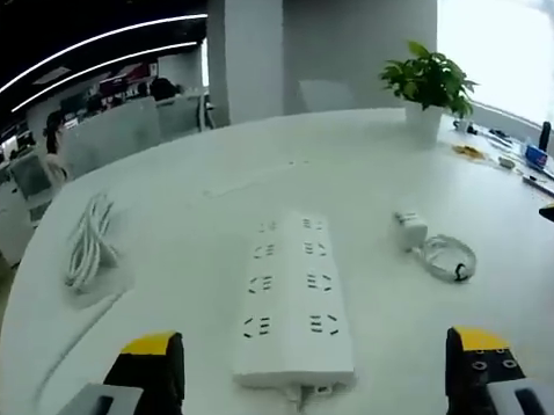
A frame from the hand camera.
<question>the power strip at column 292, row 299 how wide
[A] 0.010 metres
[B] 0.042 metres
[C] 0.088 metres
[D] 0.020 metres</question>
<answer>C</answer>
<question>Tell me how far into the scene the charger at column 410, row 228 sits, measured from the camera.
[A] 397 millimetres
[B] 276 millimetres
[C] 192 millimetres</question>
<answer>B</answer>
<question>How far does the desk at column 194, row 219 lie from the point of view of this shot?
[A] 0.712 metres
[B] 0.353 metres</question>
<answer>B</answer>
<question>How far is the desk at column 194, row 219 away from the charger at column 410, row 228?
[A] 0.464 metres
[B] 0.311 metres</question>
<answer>B</answer>
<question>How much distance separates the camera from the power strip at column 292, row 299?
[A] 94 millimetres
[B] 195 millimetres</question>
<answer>B</answer>
